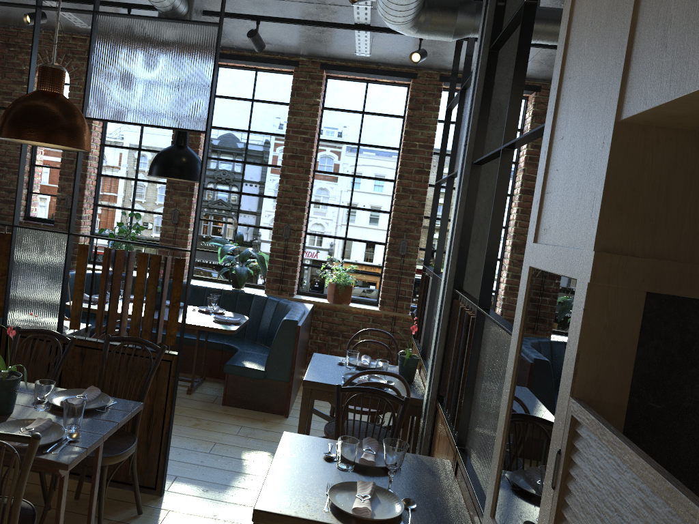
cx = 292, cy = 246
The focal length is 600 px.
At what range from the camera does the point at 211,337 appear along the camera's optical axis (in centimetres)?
599

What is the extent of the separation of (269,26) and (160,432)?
143 inches

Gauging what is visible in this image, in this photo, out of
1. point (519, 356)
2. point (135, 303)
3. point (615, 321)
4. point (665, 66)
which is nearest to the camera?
point (665, 66)

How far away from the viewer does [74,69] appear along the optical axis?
6.52 m

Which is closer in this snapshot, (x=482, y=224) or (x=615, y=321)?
(x=615, y=321)

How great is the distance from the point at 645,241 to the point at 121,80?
2874 mm

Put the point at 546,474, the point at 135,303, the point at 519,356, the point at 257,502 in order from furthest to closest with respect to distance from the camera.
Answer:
1. the point at 135,303
2. the point at 257,502
3. the point at 519,356
4. the point at 546,474

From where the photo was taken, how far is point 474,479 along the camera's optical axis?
7.21ft

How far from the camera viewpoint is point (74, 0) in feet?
15.8

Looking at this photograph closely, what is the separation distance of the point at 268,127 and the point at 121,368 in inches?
154

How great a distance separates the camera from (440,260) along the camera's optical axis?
4.12 m

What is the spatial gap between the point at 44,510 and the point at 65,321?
5.32 ft

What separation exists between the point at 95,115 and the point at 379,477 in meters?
2.45

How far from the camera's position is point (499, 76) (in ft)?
10.2

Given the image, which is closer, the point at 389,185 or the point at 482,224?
the point at 482,224

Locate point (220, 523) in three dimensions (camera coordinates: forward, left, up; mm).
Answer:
(3240, 382, -1494)

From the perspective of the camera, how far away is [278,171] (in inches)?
260

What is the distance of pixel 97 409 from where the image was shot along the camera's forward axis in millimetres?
2697

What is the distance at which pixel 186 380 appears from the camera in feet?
18.1

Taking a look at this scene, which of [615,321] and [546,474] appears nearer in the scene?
[615,321]

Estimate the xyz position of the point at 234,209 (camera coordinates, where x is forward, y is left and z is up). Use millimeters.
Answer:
(6680, 644, 408)

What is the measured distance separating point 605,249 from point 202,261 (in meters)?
5.70

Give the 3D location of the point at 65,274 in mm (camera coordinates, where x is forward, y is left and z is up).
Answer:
(3455, 1305, -162)
